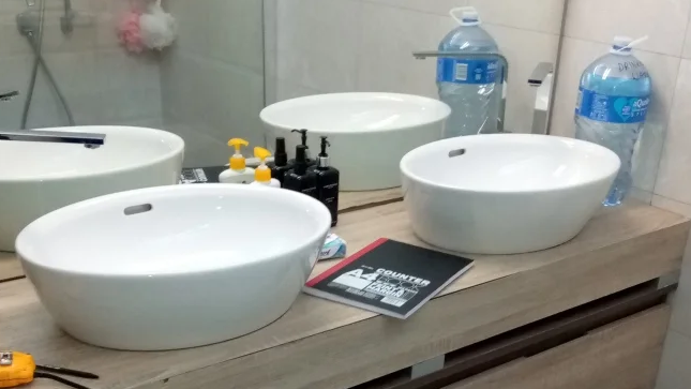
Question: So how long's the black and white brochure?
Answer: approximately 0.3 metres

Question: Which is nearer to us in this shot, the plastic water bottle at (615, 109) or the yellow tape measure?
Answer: the yellow tape measure

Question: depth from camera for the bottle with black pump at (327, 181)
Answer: approximately 2.2 metres

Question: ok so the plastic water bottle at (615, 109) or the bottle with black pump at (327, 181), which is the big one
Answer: the plastic water bottle

